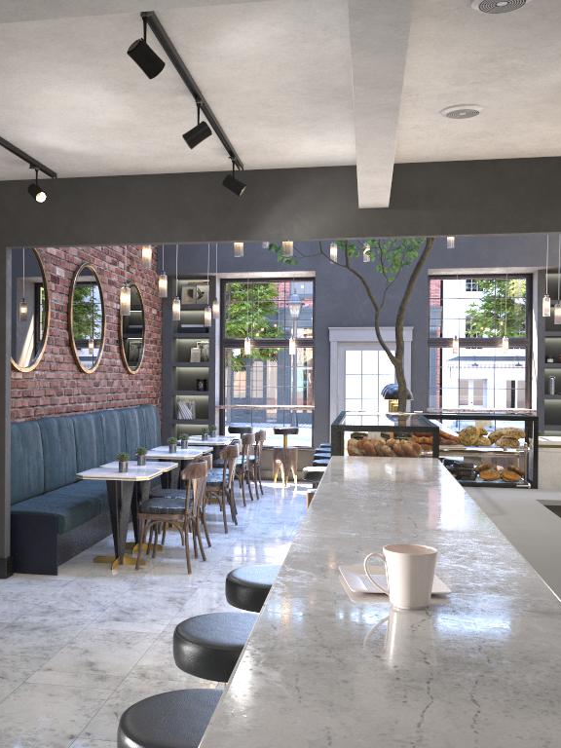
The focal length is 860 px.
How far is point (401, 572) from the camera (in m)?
1.506
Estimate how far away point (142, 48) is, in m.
3.365
